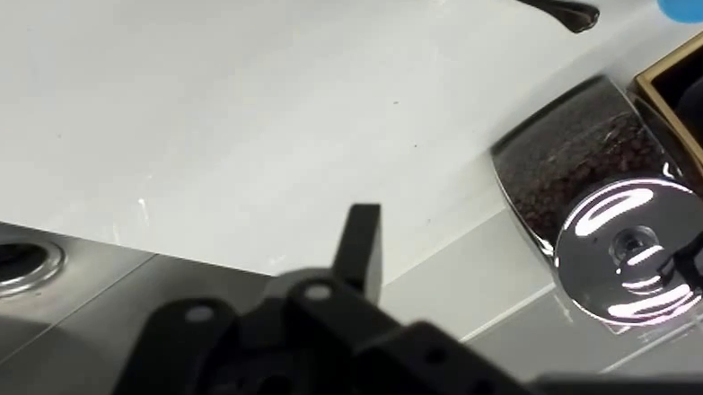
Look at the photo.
What's the spatial distance between pixel (343, 254) and pixel (507, 241) in metres?
about 0.651 meters
What's the spatial distance between pixel (408, 178) and pixel (197, 115) in metres?
about 0.226 meters
What's the spatial distance between pixel (677, 152) and pixel (563, 224) in metres?
about 0.115 meters
